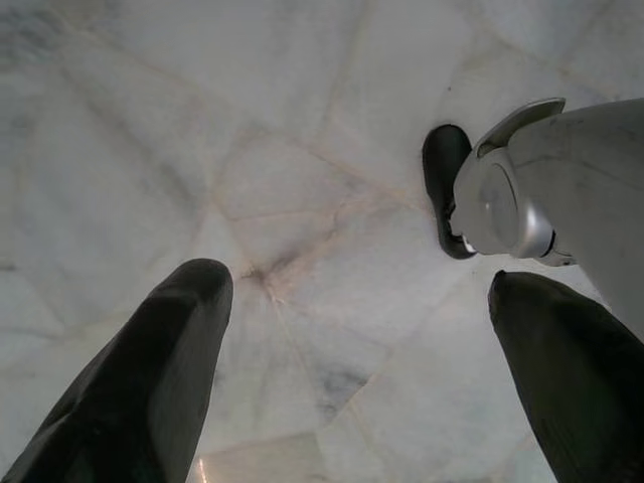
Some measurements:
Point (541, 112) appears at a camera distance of 10 in.
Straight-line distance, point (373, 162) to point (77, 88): 18 in.
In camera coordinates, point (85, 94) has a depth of 24 in.
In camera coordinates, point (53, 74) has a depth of 24 in.
